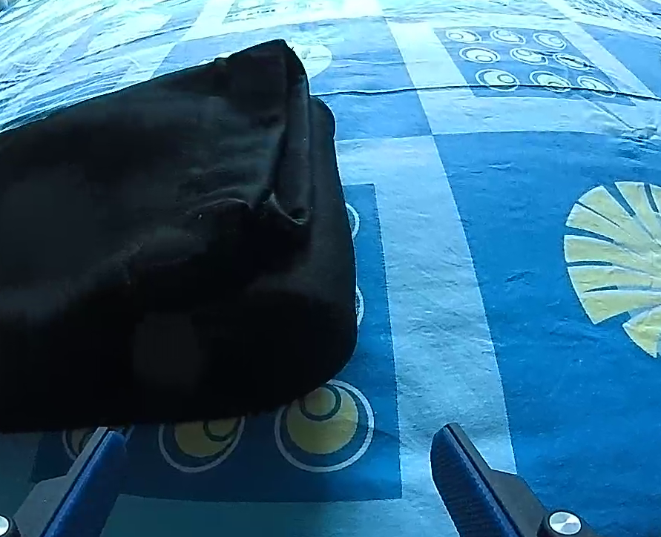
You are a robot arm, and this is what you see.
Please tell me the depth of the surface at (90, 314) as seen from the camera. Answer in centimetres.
The camera is 12.8 centimetres from the surface at (90, 314).
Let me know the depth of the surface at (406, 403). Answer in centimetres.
Close to 15.5 centimetres.
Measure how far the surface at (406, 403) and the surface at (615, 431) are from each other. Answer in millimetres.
About 83 millimetres, straight-line.
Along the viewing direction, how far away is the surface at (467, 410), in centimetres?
I'd estimate 15.1 centimetres.
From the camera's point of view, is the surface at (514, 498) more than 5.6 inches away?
No.
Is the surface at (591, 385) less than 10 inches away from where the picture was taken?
Yes.
